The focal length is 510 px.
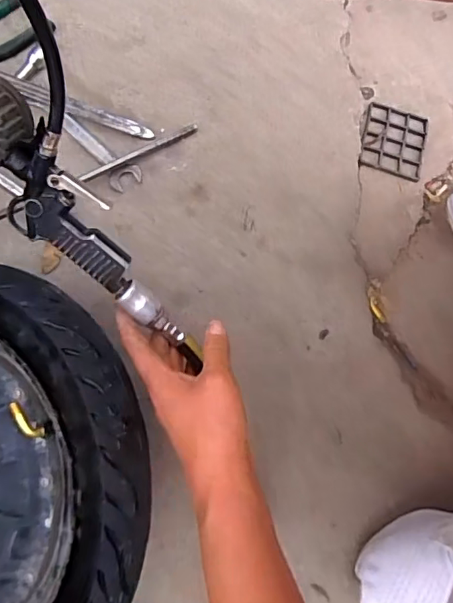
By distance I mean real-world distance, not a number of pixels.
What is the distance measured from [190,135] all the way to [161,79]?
86 mm

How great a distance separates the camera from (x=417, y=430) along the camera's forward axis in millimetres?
604

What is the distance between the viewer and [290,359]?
1.982 feet

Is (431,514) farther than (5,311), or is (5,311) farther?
(431,514)

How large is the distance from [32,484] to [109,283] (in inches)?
6.26

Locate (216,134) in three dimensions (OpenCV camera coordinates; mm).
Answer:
(-13, -218, 628)

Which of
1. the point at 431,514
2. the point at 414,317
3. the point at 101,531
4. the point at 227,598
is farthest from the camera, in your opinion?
the point at 414,317

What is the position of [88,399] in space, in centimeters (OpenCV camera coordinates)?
(-10.2, 6.8, 39.2)

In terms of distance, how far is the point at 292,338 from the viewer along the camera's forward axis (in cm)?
60.4

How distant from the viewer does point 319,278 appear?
24.08 inches

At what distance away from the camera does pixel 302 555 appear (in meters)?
0.59

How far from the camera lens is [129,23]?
2.054ft

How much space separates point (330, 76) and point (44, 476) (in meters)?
0.57

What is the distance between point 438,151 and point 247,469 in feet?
1.69

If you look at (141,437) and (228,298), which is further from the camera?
(228,298)

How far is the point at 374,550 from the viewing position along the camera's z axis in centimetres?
55.6

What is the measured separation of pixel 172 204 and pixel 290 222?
5.78 inches

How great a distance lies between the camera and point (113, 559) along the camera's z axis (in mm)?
395

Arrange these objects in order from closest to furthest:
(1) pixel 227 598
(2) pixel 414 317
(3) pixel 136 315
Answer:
(1) pixel 227 598 < (3) pixel 136 315 < (2) pixel 414 317

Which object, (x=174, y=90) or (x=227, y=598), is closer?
(x=227, y=598)

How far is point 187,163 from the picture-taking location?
24.53 inches

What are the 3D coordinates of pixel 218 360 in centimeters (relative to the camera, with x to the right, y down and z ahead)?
(-0.6, 3.9, 38.7)

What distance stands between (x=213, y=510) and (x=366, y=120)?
0.52 meters
